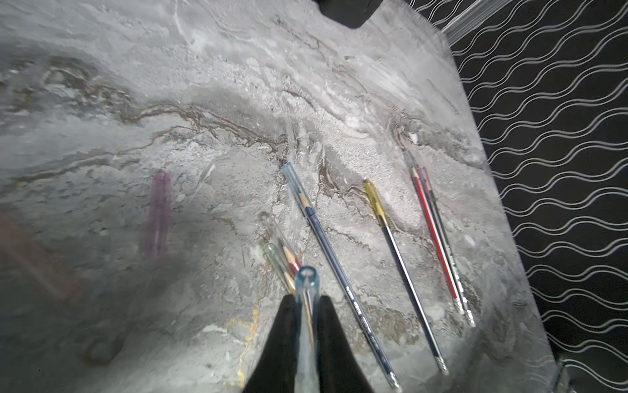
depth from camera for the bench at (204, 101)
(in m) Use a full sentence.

Measured from the camera, the bench at (204, 101) is 0.165 meters away.

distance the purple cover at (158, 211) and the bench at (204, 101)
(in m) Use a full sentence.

The Euclidean distance from the purple cover at (158, 211) to the bench at (204, 101) measures 0.082 meters.

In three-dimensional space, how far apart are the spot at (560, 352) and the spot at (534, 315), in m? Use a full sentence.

The vector from the spot at (560, 352) to the spot at (534, 315) has a length of 0.119 meters.

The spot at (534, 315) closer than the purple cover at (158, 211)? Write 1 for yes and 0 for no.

0

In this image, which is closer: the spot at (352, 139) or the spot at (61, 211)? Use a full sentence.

The spot at (352, 139) and the spot at (61, 211) differ in depth, and the closer of them is the spot at (61, 211).

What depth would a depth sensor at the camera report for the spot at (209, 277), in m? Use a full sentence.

Along the camera's viewing axis, the spot at (209, 277) is 0.137 meters out.

